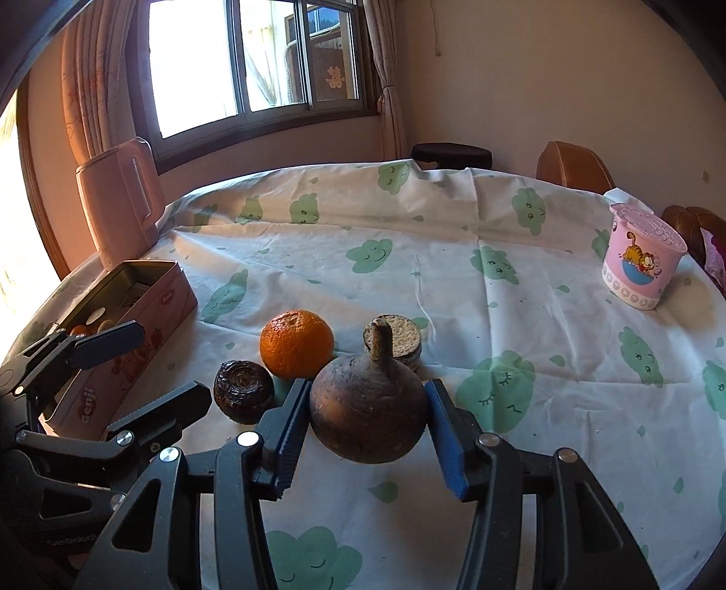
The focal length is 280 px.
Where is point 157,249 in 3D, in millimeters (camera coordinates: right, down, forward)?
(-351, -105, 363)

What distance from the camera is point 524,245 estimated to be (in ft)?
0.896

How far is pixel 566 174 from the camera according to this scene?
0.819 metres

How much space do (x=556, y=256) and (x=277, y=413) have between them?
0.311 meters

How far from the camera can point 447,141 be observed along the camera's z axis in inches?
78.15

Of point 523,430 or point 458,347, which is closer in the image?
point 523,430

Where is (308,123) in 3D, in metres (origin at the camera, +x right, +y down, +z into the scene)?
(-0.351, -1.157, 1.396)

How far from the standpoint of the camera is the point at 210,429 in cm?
14.2

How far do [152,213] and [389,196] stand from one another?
0.399 m

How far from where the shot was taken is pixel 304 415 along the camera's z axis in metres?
0.102

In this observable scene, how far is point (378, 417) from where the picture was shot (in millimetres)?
91

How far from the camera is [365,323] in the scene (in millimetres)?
202

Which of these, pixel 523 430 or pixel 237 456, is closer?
pixel 237 456

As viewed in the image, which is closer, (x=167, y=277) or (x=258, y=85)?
(x=167, y=277)

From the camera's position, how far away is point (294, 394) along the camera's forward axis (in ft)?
0.342

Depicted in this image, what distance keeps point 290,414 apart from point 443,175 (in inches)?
13.17

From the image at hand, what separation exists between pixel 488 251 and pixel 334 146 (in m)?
1.777
